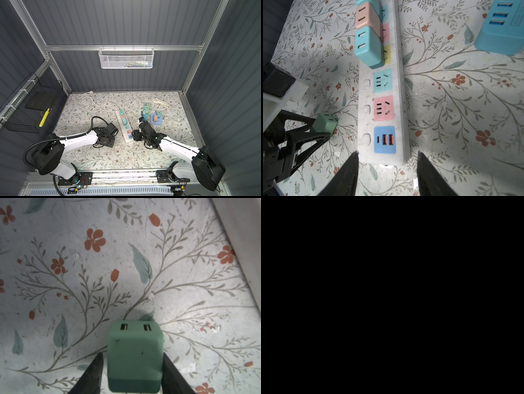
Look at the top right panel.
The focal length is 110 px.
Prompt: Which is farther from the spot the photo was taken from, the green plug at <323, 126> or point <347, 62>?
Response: point <347, 62>

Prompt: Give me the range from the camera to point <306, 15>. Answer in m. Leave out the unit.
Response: 0.390

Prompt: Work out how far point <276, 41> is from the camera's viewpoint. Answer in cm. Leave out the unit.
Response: 47.4

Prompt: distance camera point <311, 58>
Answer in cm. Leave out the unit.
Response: 32.3

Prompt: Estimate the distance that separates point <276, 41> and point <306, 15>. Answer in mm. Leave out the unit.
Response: 236

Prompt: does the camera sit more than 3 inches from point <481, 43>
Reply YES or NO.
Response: YES

